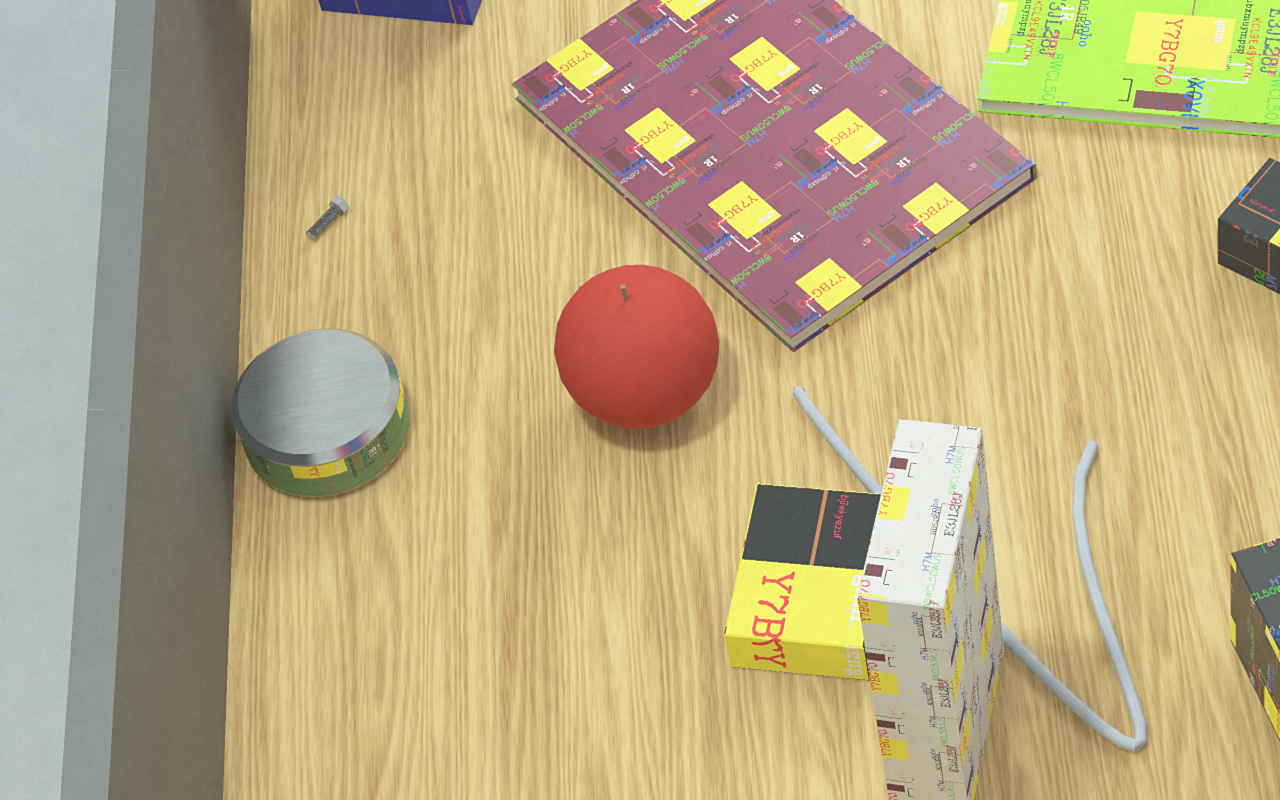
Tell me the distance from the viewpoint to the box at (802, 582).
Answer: 1.58 m
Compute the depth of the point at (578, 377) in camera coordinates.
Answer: 1.64 m
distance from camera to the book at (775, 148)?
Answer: 1.76 m
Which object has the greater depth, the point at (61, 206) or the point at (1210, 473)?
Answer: the point at (61, 206)
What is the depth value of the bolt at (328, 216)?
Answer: 1.78 m
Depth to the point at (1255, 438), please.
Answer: 1.63 m
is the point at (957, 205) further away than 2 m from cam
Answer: no
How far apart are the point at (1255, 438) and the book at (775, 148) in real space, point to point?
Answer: 0.30 m
